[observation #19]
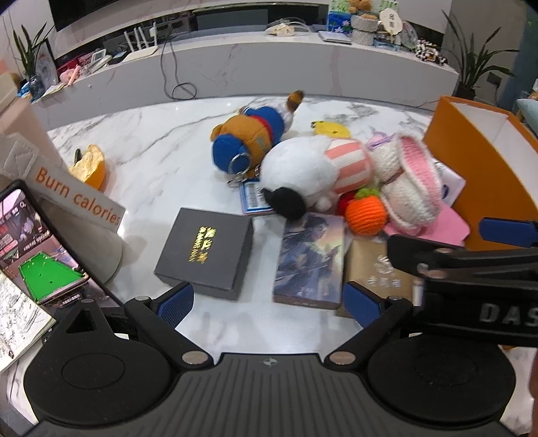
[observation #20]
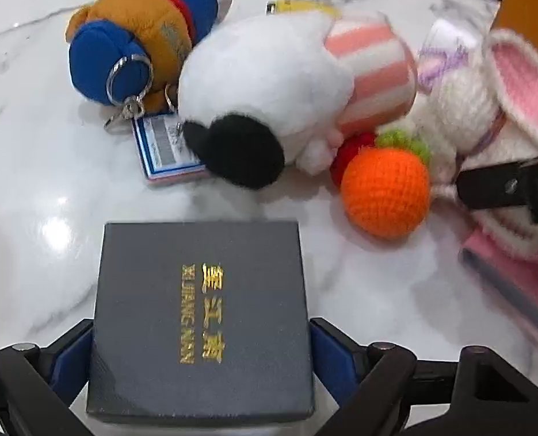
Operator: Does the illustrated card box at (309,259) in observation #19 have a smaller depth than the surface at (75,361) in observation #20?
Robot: No.
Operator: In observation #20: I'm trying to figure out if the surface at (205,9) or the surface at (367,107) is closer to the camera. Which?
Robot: The surface at (367,107).
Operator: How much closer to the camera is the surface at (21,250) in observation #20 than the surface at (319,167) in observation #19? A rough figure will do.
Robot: 36 millimeters.
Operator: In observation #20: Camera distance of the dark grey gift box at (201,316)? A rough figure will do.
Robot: About 131 millimeters.
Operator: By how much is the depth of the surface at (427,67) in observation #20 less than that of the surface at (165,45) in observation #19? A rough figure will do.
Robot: 818 millimeters.
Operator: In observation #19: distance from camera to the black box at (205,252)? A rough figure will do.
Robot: About 210 millimeters.
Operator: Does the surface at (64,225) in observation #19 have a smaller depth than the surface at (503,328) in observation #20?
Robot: Yes.
